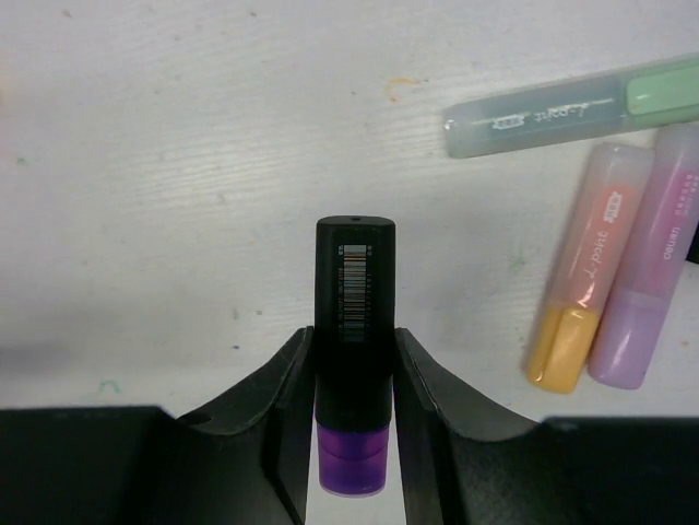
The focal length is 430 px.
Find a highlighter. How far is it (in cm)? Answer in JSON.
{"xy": [619, 170], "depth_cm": 18.1}
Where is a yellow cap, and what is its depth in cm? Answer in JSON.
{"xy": [569, 328], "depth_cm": 19.3}
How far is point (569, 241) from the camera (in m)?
0.20
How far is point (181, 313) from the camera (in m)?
0.25
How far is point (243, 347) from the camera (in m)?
0.25
